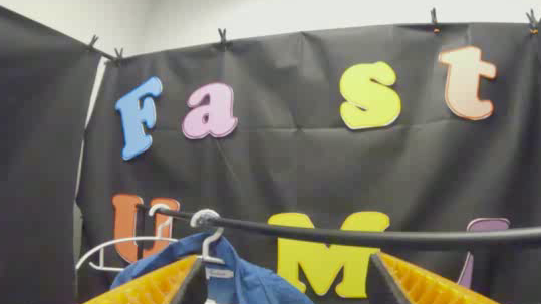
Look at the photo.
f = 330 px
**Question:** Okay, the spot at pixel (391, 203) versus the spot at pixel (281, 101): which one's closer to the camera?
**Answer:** the spot at pixel (391, 203)

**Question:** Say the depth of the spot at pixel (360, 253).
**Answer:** 828 millimeters

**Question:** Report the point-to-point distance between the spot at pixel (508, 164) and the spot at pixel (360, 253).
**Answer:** 550 millimeters

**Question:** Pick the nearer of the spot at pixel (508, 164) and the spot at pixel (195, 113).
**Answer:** the spot at pixel (508, 164)

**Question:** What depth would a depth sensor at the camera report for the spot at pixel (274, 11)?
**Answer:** 1647 millimeters

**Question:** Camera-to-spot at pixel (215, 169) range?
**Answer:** 1044 millimeters

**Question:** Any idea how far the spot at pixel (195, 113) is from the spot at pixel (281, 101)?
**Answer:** 315 millimeters

